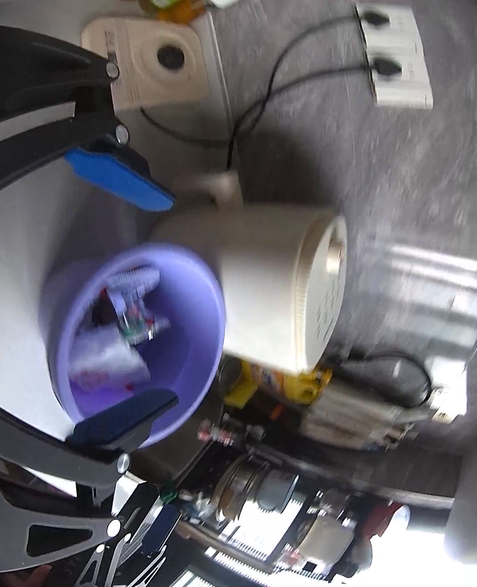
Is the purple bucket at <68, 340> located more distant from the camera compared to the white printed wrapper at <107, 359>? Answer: No.
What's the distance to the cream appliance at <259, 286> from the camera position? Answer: ~25.7cm.
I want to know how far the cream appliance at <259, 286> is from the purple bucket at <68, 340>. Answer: ~18.3cm.
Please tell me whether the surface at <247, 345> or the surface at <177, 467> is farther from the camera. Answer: The surface at <177, 467>.
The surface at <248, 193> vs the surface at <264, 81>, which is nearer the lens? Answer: The surface at <264, 81>.
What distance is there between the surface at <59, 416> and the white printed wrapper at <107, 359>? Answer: ~17.9cm.
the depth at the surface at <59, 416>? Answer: ~27.1cm.
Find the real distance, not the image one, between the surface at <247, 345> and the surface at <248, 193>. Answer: ~29.4cm.
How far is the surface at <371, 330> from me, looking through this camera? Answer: ~47.1cm.
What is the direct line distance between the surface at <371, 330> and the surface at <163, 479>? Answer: ~60.4cm.
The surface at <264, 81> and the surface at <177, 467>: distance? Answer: ~86.2cm.
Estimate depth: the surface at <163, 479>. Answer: ~49.5cm.
